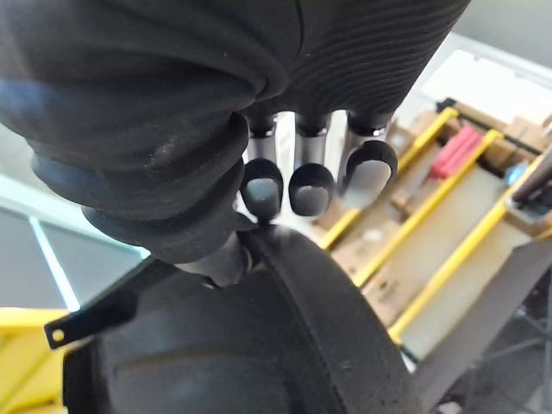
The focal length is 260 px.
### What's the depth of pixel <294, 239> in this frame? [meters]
0.100 m.

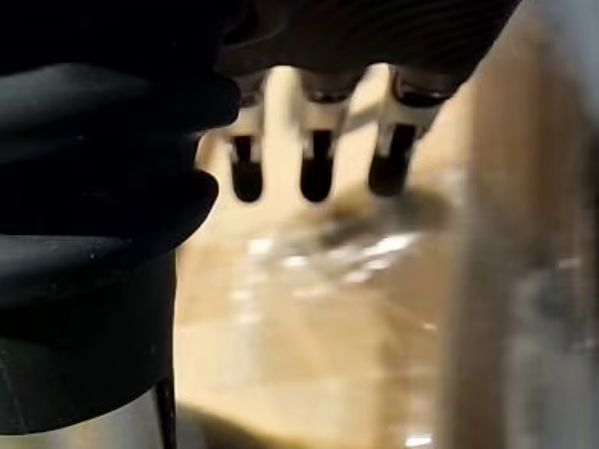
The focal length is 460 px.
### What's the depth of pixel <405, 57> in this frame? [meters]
0.094 m.

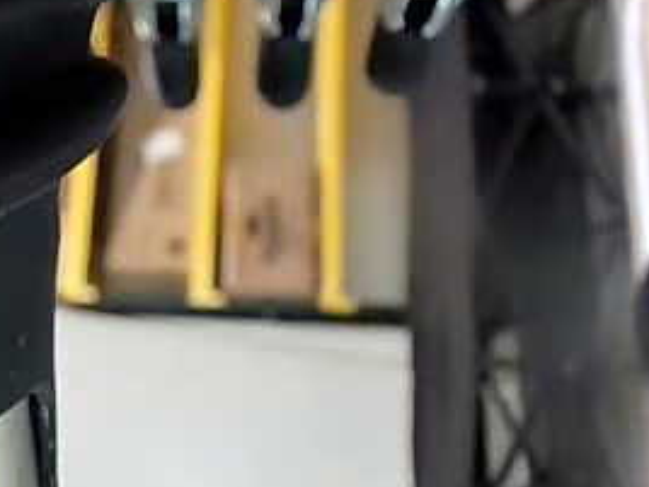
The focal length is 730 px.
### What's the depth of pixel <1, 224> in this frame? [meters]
0.064 m.

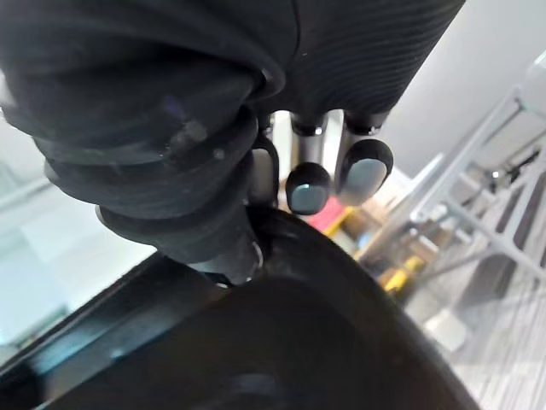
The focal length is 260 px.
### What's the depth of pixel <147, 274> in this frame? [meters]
0.127 m.

